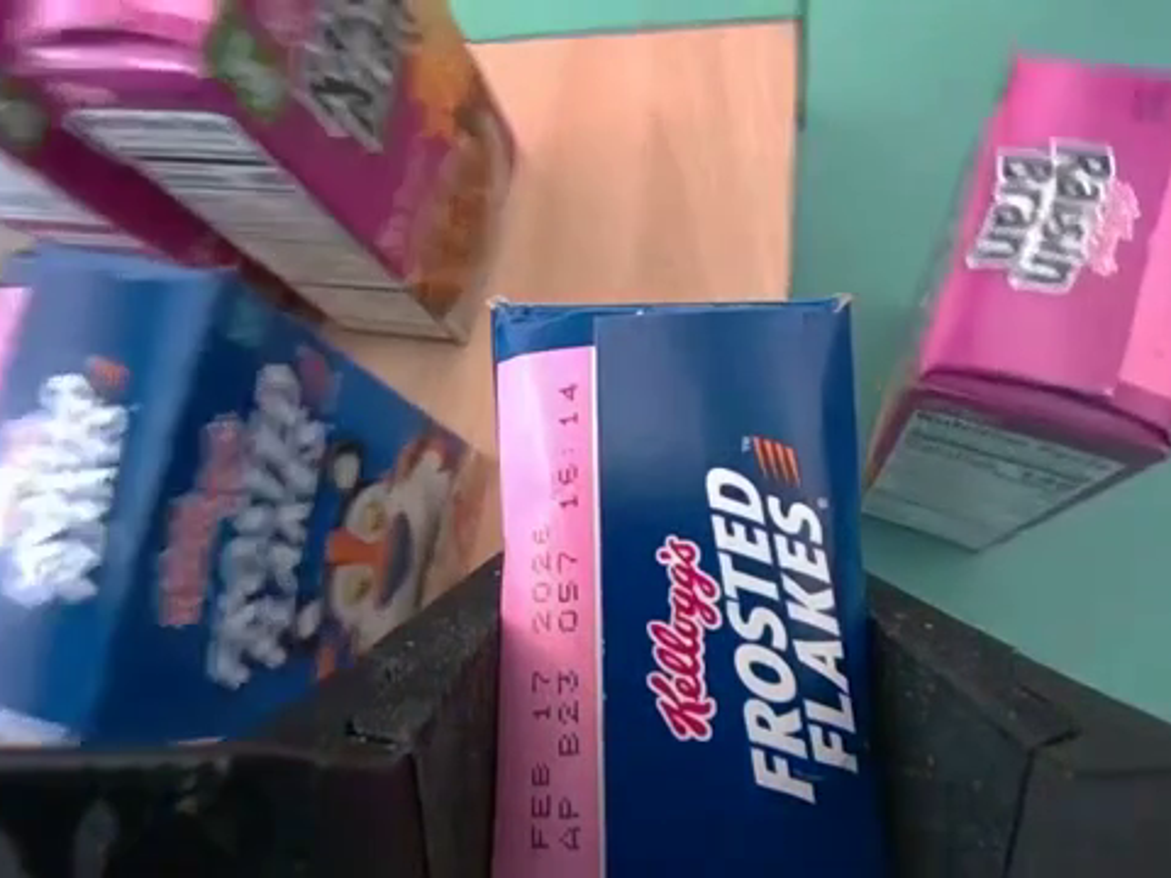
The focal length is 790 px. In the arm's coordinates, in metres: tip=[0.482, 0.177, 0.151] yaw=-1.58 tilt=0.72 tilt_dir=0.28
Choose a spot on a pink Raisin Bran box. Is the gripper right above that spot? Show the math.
Pink Raisin Bran box: pixel (1035, 406)
Spot straight below the gripper: (667, 585)
Error right in the picture ≈ 0.058 m
Error up in the picture ≈ 0.031 m
Picture right, in the arm's axes = (cos(yaw), sin(yaw)) = (cos(-1.58), sin(-1.58)) = (-0.009, -1.000)
Picture up, in the arm's axes = (-sin(yaw), cos(yaw)) = (1.000, -0.009)
Move = error right × picture right + error up × picture up = 0.058 × (-0.009, -1.000) + 0.031 × (1.000, -0.009) = (0.030, -0.058) m
Goal = tip + move = (0.482, 0.177) + (0.030, -0.058) = (0.512, 0.119) m
Distance to move = √(0.030² + (-0.058)²) = 0.065 m
Lined up (within 0.02 m)? 0.065 ≥ 0.02, so no
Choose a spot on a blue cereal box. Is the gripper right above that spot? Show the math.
Blue cereal box: pixel (689, 759)
Spot straight below the gripper: (667, 585)
Error right in the picture ≈ 0.006 m
Error up in the picture ≈ -0.021 m
Picture right, in the arm's axes = (cos(yaw), sin(yaw)) = (cos(-1.58), sin(-1.58)) = (-0.009, -1.000)
Picture up, in the arm's axes = (-sin(yaw), cos(yaw)) = (1.000, -0.009)
Move = error right × picture right + error up × picture up = 0.006 × (-0.009, -1.000) + (-0.021) × (1.000, -0.009) = (-0.021, -0.006) m
Goal = tip + move = (0.482, 0.177) + (-0.021, -0.006) = (0.461, 0.171) m
Distance to move = √((-0.021)² + (-0.006)²) = 0.022 m
Lined up (within 0.02 m)? 0.022 ≥ 0.02, so no
